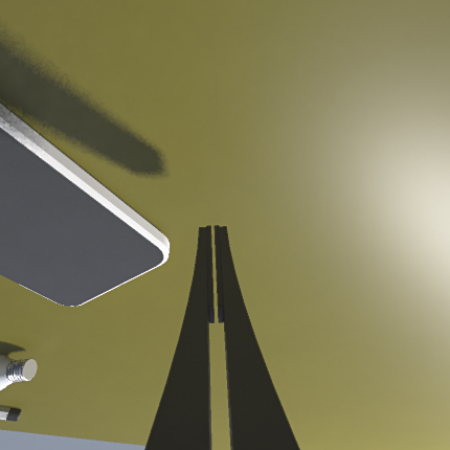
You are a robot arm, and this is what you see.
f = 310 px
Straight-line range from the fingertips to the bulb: 19.9cm.
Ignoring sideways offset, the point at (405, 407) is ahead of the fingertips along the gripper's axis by 1.5cm.
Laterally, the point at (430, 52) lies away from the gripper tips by 6.1cm right.
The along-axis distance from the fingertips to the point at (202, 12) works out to 1.9cm.
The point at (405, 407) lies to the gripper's right.
